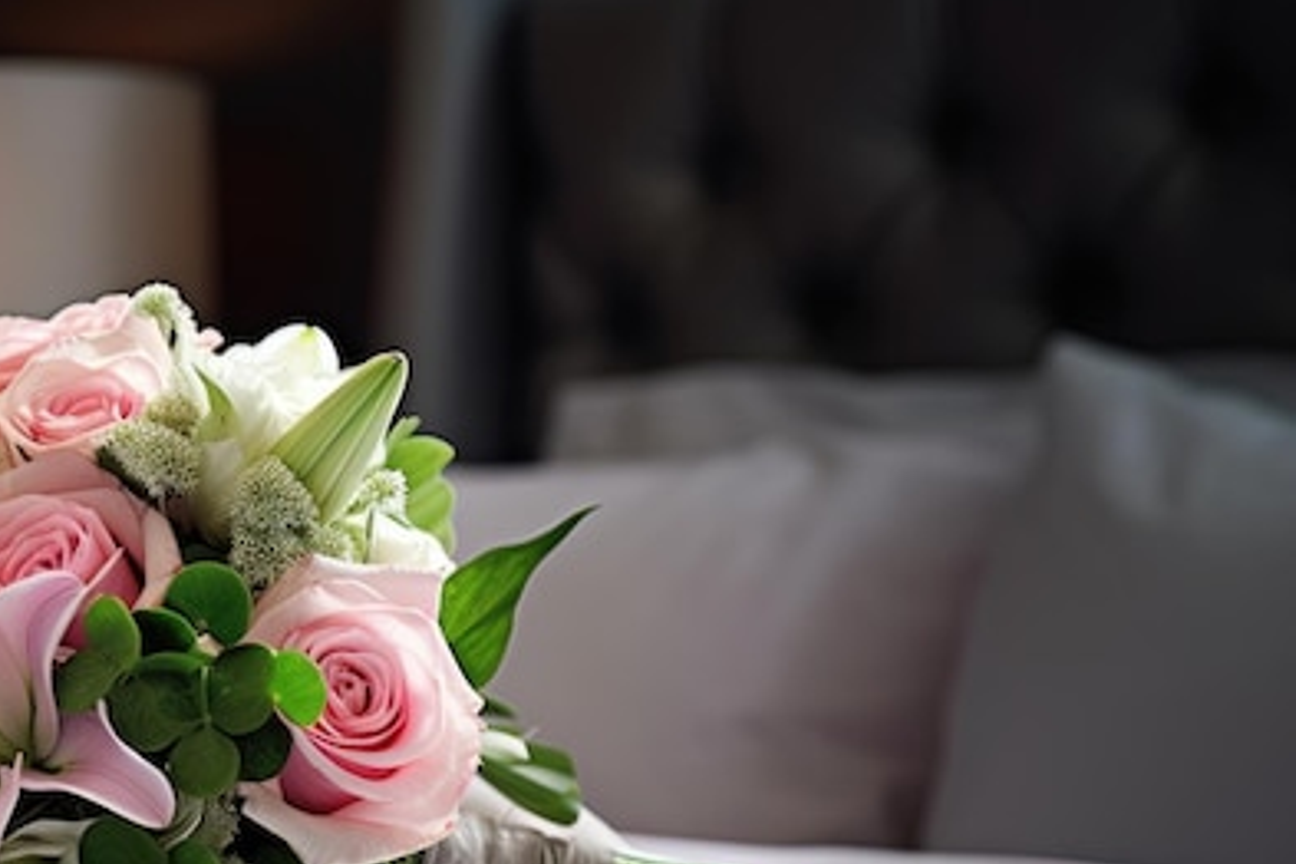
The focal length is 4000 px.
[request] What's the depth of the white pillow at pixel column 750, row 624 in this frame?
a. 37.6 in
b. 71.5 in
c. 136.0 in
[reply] b
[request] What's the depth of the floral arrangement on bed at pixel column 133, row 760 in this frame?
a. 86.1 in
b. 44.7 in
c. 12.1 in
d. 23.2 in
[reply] b
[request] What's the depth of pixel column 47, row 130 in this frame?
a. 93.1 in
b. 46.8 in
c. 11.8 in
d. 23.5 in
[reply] a
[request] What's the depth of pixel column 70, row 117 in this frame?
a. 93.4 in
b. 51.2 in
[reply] a
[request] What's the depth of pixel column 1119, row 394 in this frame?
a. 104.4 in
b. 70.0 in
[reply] b
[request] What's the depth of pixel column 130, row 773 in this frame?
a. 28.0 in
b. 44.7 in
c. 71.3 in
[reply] b
